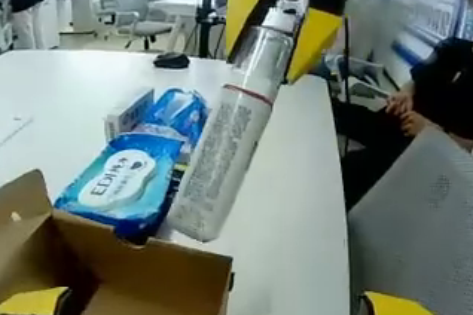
To move the blue wipes packs onto the spot of the bottle near (x=229, y=143) by the shortest path, which way does it go in the image, left or right?
a. right
b. left
a
If this image were shown on a transparent display and viewed from its front, is the blue wipes packs to the left or right of the bottle near (x=229, y=143)?
a. left
b. right
a
Pulled directly away from the camera, would the bottle near (x=229, y=143) lead the way ahead of the blue wipes packs?
a. yes
b. no
b
Assuming identical actual sizes, which would cover fewer pixels: the blue wipes packs or the bottle near (x=229, y=143)?
a. the blue wipes packs
b. the bottle
a
